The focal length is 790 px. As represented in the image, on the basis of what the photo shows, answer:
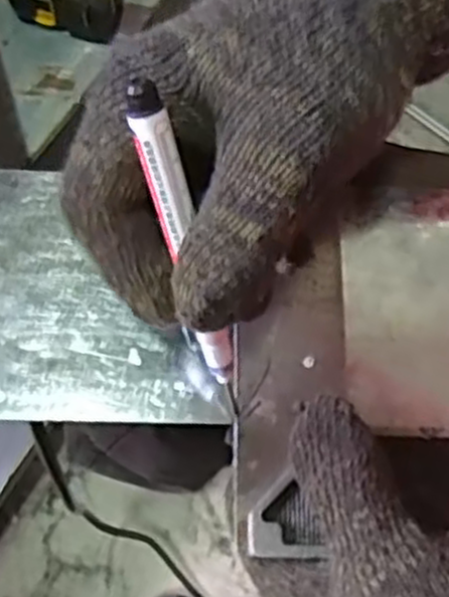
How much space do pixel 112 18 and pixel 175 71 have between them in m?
0.212

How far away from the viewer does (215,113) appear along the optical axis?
0.228m

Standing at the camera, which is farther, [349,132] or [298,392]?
[298,392]

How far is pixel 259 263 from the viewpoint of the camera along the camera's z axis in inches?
9.05

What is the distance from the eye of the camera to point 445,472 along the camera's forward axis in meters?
0.302

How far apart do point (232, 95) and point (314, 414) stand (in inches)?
4.79

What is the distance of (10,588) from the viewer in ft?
2.772

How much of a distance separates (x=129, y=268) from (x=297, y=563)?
0.399 feet

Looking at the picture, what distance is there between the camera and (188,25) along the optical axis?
0.231m

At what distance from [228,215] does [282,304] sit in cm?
9.4

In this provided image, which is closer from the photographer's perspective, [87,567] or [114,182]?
[114,182]

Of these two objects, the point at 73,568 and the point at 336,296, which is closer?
the point at 336,296

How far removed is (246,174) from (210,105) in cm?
2.4

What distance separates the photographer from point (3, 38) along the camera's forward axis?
427 mm

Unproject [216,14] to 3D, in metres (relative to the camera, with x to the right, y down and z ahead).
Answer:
(-0.002, -0.084, 0.227)

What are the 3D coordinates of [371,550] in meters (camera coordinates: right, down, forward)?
(0.046, 0.077, 0.256)

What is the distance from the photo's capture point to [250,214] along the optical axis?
0.224 metres

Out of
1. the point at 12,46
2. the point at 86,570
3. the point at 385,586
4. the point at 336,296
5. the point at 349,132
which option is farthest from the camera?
the point at 86,570

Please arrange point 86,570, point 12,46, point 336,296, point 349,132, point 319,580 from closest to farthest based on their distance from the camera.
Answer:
point 349,132 → point 319,580 → point 336,296 → point 12,46 → point 86,570

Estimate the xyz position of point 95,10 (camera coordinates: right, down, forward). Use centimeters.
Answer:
(-6.9, -15.3, 40.9)

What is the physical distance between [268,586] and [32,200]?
6.78 inches

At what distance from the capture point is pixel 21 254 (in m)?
0.315

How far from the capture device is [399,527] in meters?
0.260
